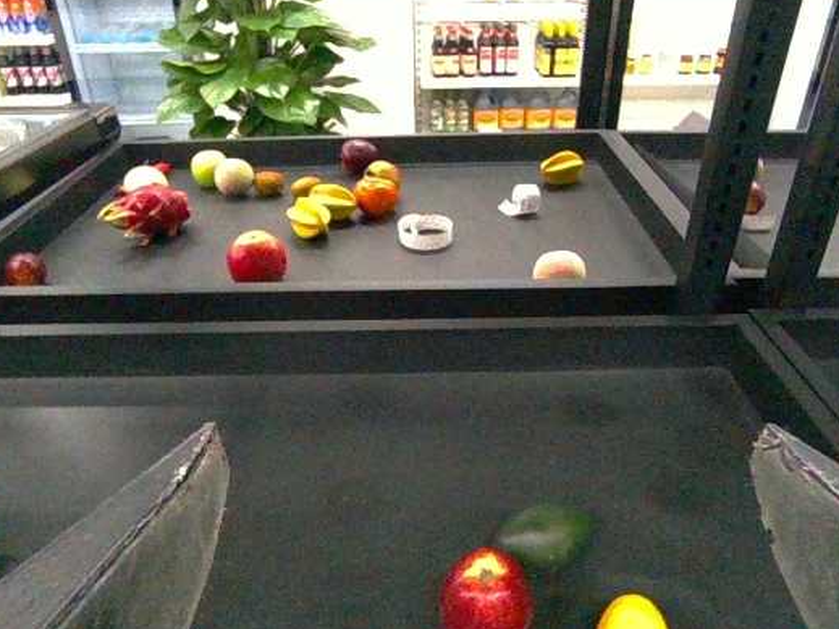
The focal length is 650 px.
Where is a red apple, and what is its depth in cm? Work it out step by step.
Position in the image: (256, 256)
Edge pixels: (226, 257), (284, 254)
Size in the image = sqrt((284 - 226)^2 + (257 - 254)^2) = 58 px
Real size: about 9.4 cm
Distance = focal length * real size / size in the image = 650 * 9.4 / 58 = 105.3 cm
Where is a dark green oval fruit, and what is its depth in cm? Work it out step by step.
Position in the image: (547, 534)
Edge pixels: (518, 513), (575, 555)
Size in the image = sqrt((575 - 518)^2 + (555 - 513)^2) = 71 px
Real size: about 6.1 cm
Distance = focal length * real size / size in the image = 650 * 6.1 / 71 = 55.8 cm
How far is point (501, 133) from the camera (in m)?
1.53
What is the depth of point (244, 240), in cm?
106.1
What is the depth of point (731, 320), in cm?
83.4
